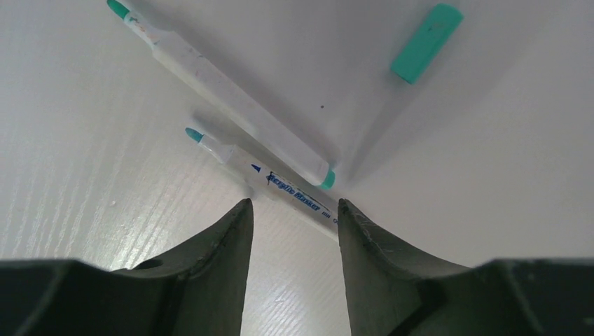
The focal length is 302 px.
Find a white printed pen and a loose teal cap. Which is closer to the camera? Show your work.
White printed pen: pixel (287, 190), depth ~ 14.6 cm
Loose teal cap: pixel (428, 31), depth ~ 11.7 cm
Compare the depths: 11.7 < 14.6
Closer: loose teal cap
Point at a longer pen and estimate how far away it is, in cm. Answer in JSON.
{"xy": [225, 94], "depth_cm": 12.0}
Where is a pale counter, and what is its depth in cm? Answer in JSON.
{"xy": [106, 211], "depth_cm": 14.8}
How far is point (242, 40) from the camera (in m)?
0.116
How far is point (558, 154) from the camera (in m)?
0.158
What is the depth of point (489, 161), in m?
0.156
